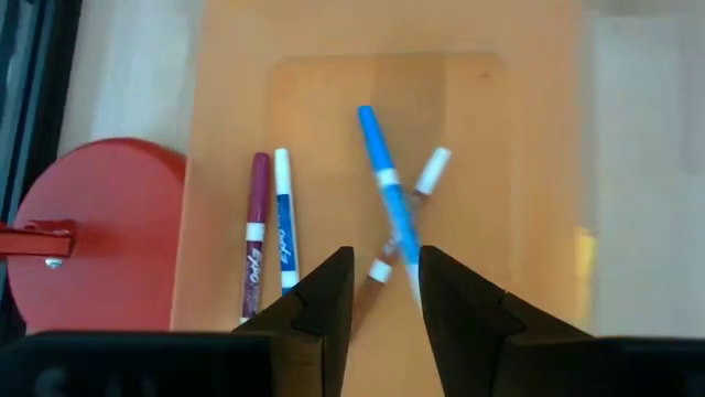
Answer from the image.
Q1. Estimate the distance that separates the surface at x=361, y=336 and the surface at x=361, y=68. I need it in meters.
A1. Best guess: 0.176 m.

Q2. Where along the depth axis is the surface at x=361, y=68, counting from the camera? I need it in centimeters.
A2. It's 24.4 cm away.

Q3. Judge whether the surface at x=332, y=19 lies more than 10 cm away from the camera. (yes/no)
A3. Yes

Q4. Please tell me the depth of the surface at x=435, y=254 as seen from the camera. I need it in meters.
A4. Around 0.099 m.

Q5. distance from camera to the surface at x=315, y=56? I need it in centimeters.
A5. 25.0 cm.

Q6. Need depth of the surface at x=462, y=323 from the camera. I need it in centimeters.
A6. Roughly 7.4 cm from the viewpoint.

